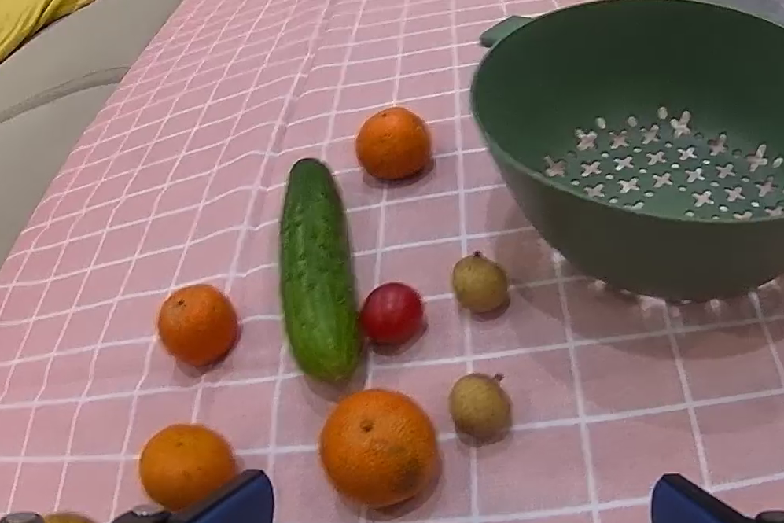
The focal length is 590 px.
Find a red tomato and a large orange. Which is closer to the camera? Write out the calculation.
Red tomato: at (392, 311), depth ≈ 27.1 cm
Large orange: at (378, 447), depth ≈ 21.6 cm
Compare the depths: 21.6 < 27.1
Answer: large orange
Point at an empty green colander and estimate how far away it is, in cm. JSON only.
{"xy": [676, 147], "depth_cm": 33.4}
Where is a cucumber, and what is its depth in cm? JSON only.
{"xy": [317, 269], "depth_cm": 27.5}
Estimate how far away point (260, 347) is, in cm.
29.7
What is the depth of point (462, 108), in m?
0.394
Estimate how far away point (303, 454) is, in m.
0.259
